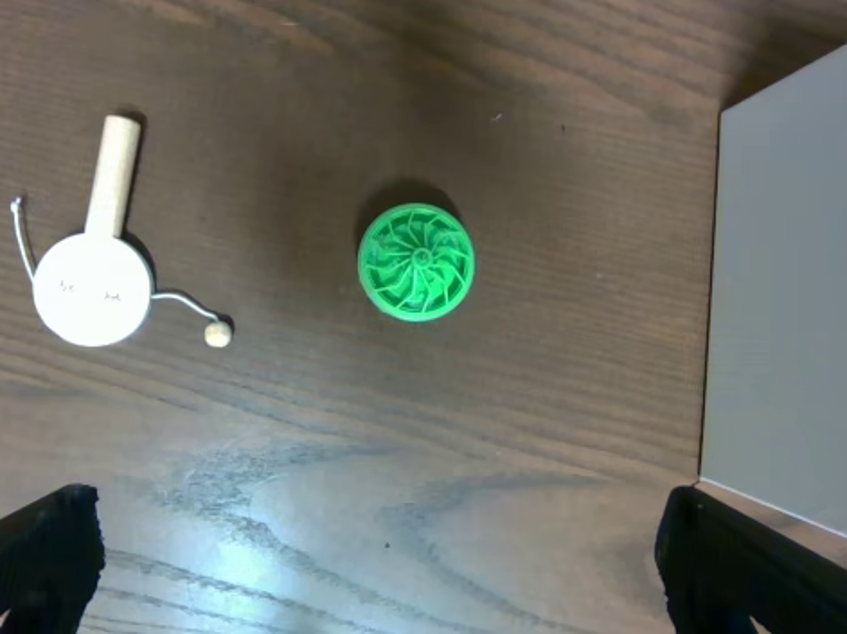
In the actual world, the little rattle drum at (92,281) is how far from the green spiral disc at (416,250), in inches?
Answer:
5.7 in
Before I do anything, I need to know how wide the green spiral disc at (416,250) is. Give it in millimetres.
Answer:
51 mm
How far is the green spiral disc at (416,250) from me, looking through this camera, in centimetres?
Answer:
25.2 cm
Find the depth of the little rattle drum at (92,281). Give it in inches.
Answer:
10.2 in
